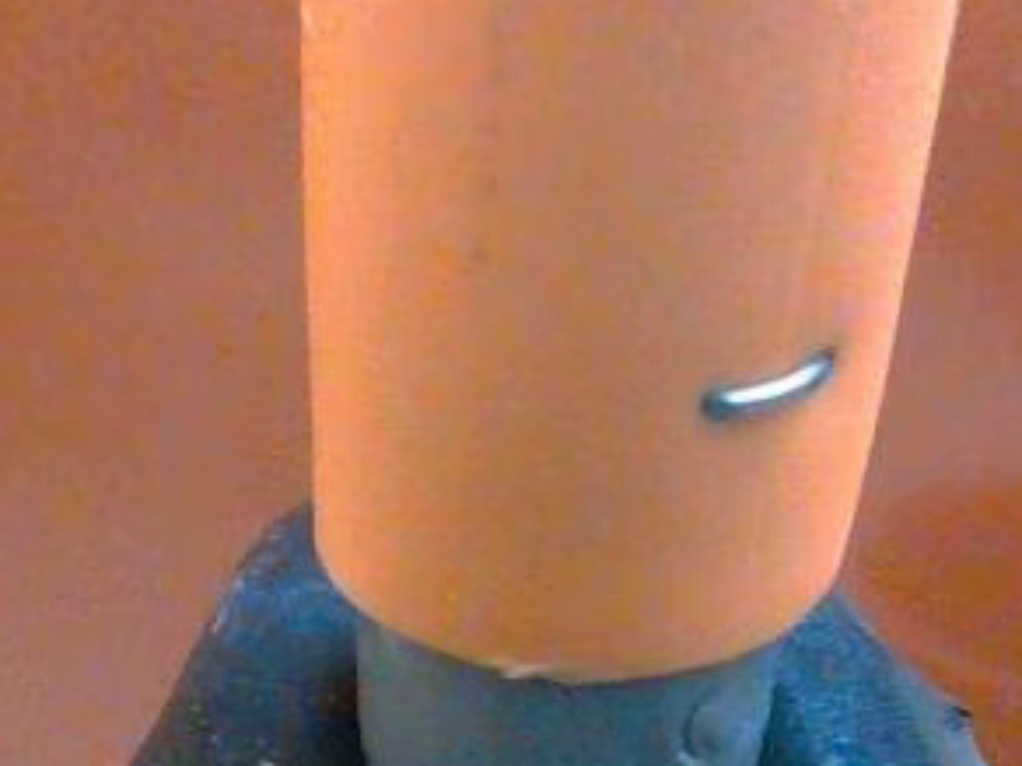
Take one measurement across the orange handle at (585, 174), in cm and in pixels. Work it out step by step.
Physical span ≈ 2.4 cm
Opposite edges: (306, 174), (922, 174)
Apparent span = 922 − 306 = 616 px
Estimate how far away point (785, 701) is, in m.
0.070
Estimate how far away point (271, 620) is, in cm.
7.4
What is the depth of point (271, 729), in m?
0.068
